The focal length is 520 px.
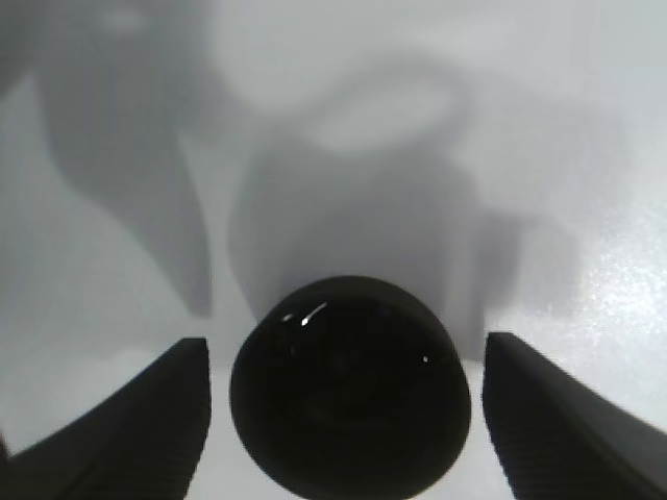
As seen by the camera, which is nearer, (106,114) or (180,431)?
(180,431)

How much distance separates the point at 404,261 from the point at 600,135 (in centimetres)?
5.0

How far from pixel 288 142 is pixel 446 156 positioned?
3.7cm

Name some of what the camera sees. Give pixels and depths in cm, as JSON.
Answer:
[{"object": "teacup", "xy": [348, 401], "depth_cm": 11.4}]

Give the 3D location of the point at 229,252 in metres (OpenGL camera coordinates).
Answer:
(-0.026, -0.005, -0.130)

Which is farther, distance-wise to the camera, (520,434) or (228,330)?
(228,330)

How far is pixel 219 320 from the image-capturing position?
0.134 m

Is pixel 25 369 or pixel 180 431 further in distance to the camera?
pixel 25 369

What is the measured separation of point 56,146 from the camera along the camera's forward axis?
0.131m

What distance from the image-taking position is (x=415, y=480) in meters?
0.111

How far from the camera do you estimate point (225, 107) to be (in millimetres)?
123

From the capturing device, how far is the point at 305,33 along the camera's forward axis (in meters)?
0.117

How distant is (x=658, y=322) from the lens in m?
0.119

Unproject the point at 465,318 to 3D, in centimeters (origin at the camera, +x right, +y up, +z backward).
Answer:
(3.1, -2.1, -12.5)

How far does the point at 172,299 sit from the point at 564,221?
97mm

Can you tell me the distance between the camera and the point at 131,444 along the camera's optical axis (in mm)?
80

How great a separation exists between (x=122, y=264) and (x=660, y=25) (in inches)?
5.22

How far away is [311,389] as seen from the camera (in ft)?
0.375
